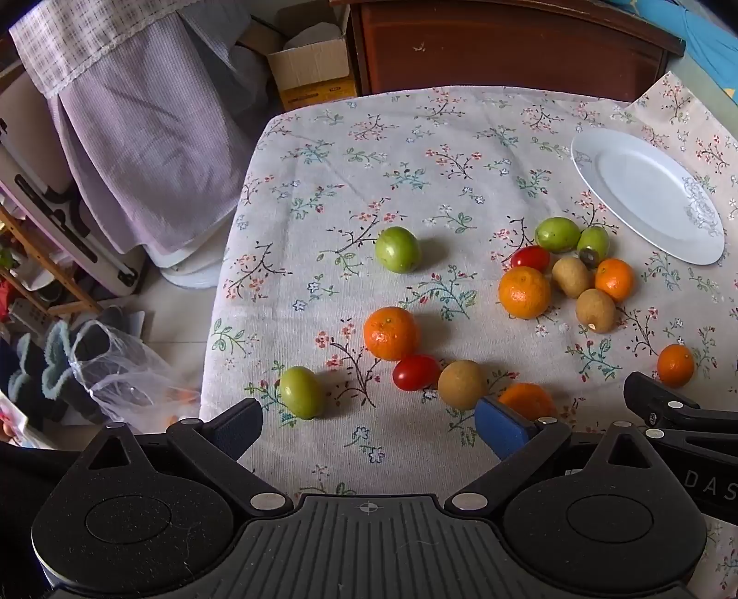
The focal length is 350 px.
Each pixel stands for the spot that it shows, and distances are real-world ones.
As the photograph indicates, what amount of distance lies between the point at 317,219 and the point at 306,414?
16.3 centimetres

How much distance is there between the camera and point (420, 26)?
0.28 m

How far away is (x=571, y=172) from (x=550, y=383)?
0.747ft

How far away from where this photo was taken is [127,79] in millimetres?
301

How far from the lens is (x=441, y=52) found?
316 mm

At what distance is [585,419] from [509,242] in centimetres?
14.0

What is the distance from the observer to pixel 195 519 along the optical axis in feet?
0.17

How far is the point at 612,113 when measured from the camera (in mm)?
327

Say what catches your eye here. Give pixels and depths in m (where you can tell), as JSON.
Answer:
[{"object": "orange", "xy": [391, 333], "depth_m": 0.189}, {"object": "brown fruit", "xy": [461, 385], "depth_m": 0.174}, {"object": "plastic bag", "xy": [120, 373]}, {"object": "green fruit", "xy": [302, 392], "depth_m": 0.182}, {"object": "tomato", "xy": [414, 372], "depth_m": 0.186}]

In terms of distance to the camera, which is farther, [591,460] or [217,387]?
[217,387]

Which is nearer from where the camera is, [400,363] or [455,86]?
[400,363]

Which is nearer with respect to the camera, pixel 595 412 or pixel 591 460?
pixel 591 460

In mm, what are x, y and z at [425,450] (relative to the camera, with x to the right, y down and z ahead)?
(30, 72, 177)

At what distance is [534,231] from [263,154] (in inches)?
11.22

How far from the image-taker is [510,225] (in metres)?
0.25

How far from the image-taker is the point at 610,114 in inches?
12.92

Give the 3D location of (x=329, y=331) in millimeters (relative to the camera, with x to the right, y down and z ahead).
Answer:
(-26, 8, 221)

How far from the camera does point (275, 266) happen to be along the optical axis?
0.25 metres
